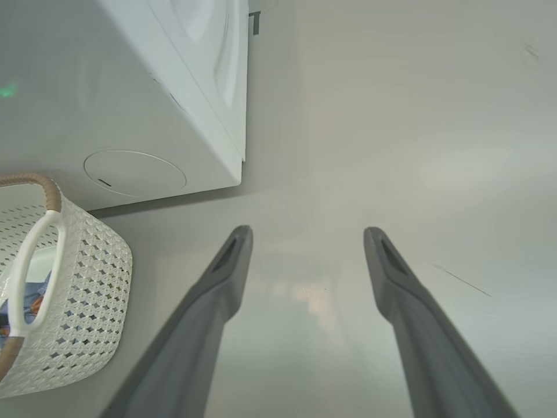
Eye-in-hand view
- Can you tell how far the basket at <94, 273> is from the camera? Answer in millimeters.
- Around 327 mm.
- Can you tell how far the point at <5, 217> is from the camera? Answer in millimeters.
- Around 394 mm.
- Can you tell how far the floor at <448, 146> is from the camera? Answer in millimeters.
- Around 399 mm.
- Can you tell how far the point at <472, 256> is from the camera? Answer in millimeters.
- Around 319 mm.
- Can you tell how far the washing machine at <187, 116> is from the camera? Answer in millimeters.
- Around 294 mm.
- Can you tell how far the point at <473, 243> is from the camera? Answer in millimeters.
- Around 326 mm.
